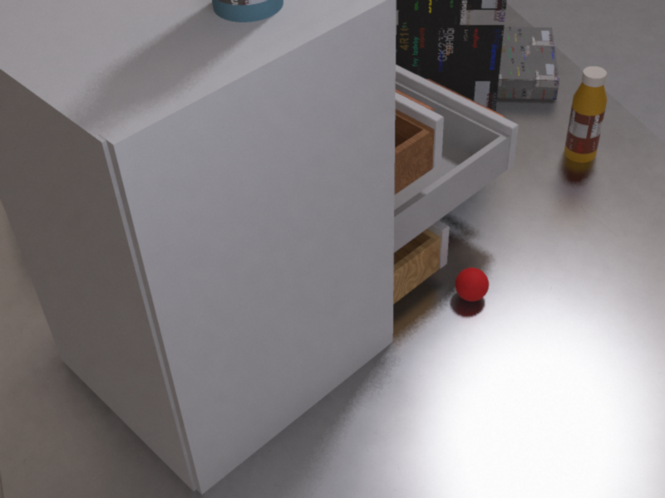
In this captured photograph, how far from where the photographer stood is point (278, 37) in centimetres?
70.4

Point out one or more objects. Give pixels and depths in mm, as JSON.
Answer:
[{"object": "ball", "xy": [471, 284], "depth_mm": 1055}]

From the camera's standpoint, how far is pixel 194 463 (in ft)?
2.85

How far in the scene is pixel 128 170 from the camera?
0.63 meters

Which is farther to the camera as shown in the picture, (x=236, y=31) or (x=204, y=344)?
(x=204, y=344)

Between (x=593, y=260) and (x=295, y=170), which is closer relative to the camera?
(x=295, y=170)

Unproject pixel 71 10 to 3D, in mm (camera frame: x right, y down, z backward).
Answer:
(-215, -197, -749)

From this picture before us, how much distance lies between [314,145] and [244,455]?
34.7cm

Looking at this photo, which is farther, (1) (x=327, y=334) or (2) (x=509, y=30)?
(2) (x=509, y=30)

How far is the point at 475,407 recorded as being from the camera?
96.9cm

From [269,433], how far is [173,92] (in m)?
0.42

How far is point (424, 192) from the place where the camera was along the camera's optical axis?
3.264 ft

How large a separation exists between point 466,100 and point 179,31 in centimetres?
47.8

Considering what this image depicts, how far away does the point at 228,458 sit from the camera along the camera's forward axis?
0.91 m

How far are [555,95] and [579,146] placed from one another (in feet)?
0.51

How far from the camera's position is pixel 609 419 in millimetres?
952

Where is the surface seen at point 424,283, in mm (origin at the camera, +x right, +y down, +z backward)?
(112, 42, -1107)

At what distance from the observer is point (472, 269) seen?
3.500ft
